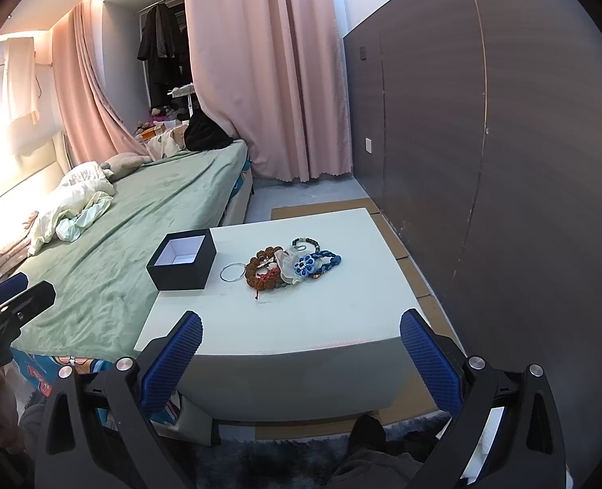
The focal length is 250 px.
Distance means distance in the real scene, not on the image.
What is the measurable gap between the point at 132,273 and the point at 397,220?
1187mm

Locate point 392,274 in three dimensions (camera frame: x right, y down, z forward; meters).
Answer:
(0.153, 0.050, 0.388)

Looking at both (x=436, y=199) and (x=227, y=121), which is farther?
(x=227, y=121)

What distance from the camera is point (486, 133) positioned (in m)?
0.460

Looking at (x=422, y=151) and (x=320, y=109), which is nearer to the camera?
(x=422, y=151)

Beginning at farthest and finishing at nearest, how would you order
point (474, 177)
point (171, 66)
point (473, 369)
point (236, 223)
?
point (171, 66), point (236, 223), point (474, 177), point (473, 369)

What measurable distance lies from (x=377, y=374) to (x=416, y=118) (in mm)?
915

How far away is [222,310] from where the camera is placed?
0.370 meters

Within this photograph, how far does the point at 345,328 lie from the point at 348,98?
1.836 meters

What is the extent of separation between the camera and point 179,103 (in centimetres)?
227.8

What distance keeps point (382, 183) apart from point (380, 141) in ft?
0.825

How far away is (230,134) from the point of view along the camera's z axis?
1601 millimetres

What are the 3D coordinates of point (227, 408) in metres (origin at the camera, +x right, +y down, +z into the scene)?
(-0.159, 0.356, 0.430)

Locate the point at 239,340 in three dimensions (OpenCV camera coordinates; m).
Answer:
(-0.086, 0.135, 0.318)

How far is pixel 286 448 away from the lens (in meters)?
0.489

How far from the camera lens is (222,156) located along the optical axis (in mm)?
1321

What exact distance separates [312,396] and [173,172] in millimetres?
1321

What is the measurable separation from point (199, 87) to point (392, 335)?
1.824 meters

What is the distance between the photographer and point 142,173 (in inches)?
56.61

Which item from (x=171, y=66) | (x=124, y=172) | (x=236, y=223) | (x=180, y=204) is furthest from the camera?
(x=171, y=66)

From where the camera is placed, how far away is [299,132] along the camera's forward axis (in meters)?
1.677

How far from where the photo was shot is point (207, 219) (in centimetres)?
76.4

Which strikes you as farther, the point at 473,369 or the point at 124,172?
the point at 124,172
